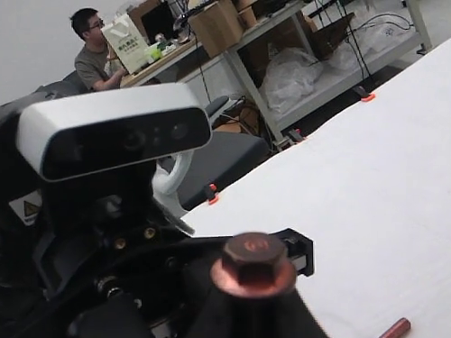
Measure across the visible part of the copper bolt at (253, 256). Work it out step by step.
Real size ≈ 1.4 cm
Opposite edges: (253, 232), (253, 297)
Apparent size = 297 − 232 = 65 px
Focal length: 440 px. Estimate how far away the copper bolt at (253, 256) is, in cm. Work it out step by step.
Depth = focal length × real size ÷ apparent size = 440 × 1.4 ÷ 65 = 9.5 cm
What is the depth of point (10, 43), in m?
3.382
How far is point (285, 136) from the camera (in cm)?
242.4
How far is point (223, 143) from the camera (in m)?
1.823
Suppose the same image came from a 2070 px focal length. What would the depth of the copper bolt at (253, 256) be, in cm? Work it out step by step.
Depth = focal length × real size ÷ apparent size = 2070 × 1.4 ÷ 65 = 44.6 cm
